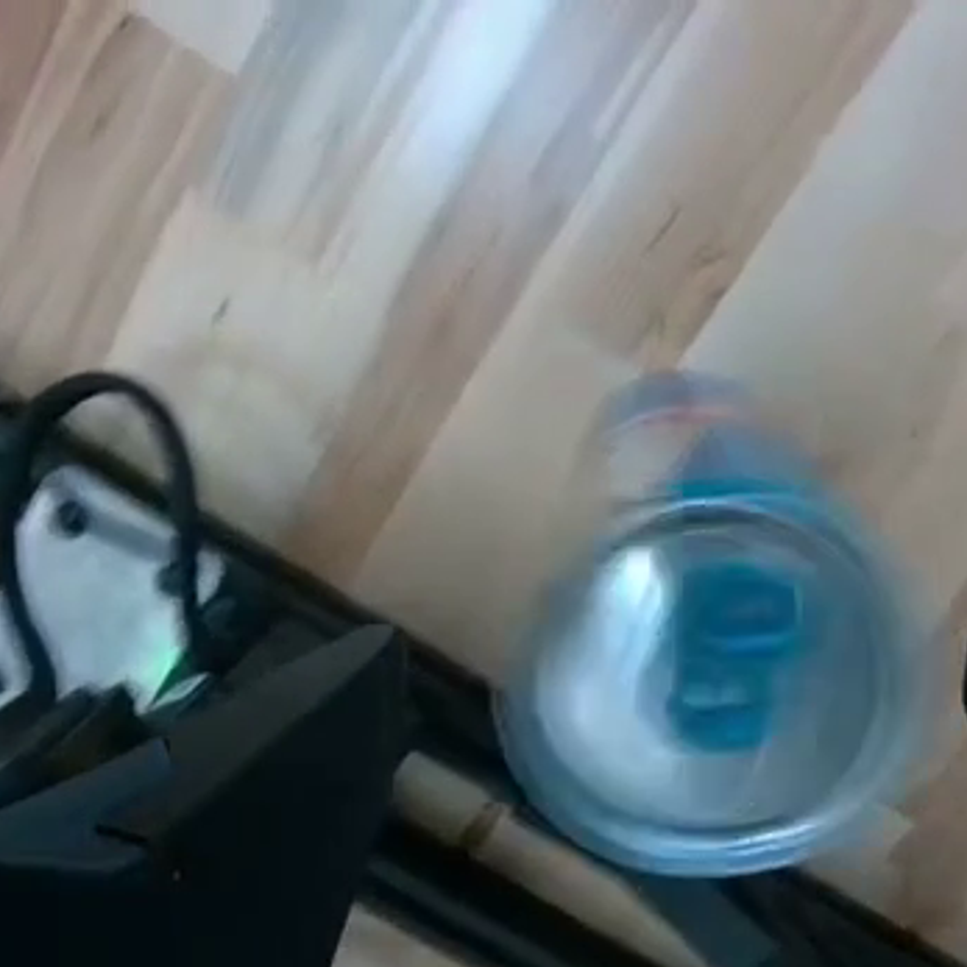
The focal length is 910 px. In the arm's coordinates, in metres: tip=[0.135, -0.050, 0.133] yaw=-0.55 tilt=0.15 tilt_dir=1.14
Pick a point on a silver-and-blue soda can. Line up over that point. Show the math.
Silver-and-blue soda can: pixel (709, 700)
Where the gripper would land: (684, 657)
Error right in the picture ≈ 0.004 m
Error up in the picture ≈ -0.006 m
Picture right, in the arm's axes = (cos(yaw), sin(yaw)) = (cos(-0.55), sin(-0.55)) = (0.853, -0.523)
Picture up, in the arm's axes = (-sin(yaw), cos(yaw)) = (0.523, 0.853)
Move = error right * picture right + error up * picture up = 0.004 * (0.853, -0.523) + (-0.006) * (0.523, 0.853) = (0.000, -0.007) m
Goal = tip + move = (0.135, -0.050) + (0.000, -0.007) = (0.135, -0.057) m
Distance to move = sqrt(0.000^2 + (-0.007)^2) = 0.007 m
Lined up already (within 0.02 m)? 0.007 < 0.02, so yes
